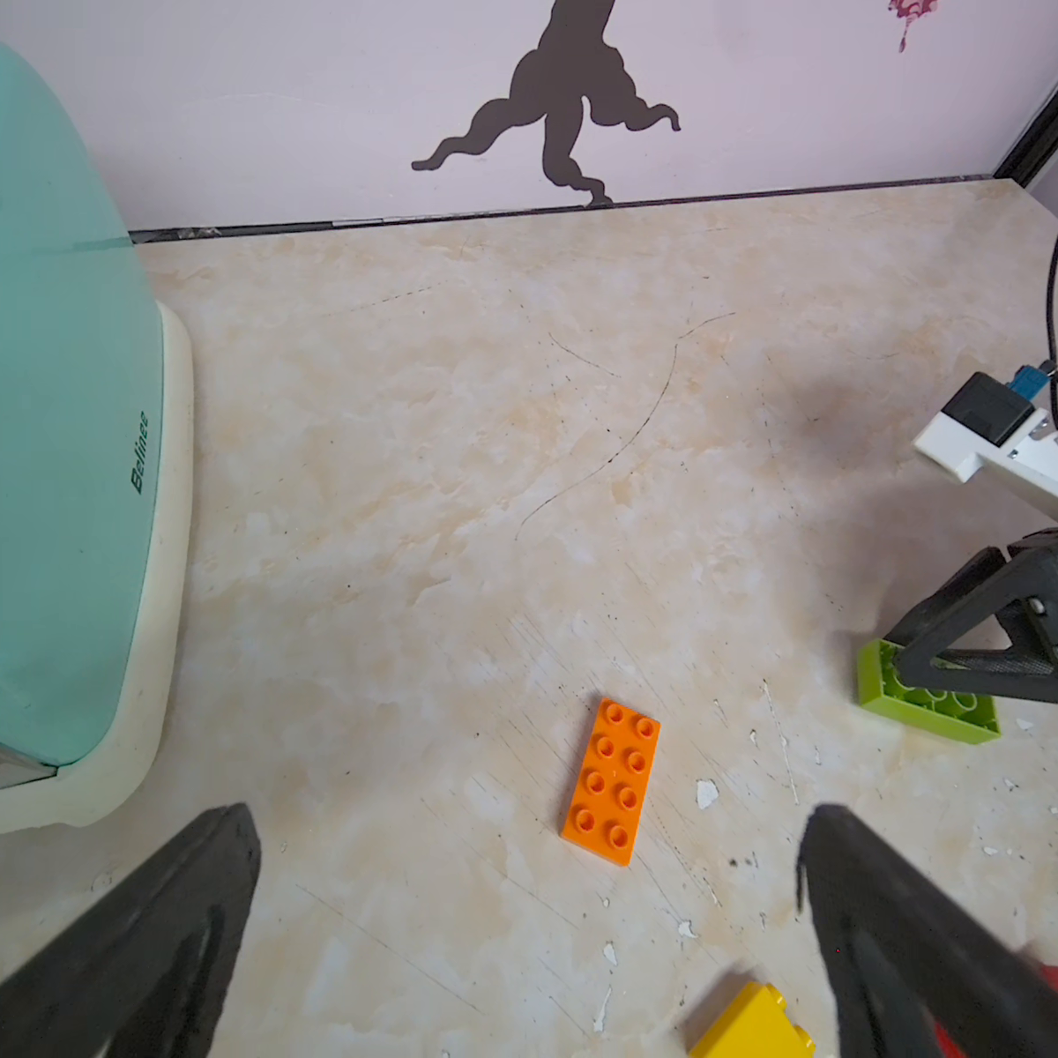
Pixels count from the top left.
A horizontal scan of the image sees the lime-green brick at x=954, y=714 before the orange brick at x=601, y=824. At which edge, left or right, does the scan finish? Answer in JSON. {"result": "left"}
Is it wrong to say the lime-green brick at x=954, y=714 isn't to the left of the orange brick at x=601, y=824? Answer in JSON. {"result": "no"}
